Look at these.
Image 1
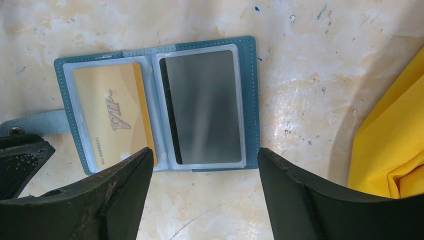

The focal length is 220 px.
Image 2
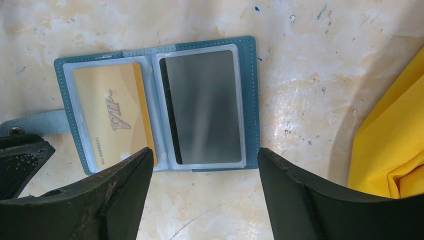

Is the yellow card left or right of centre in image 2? left
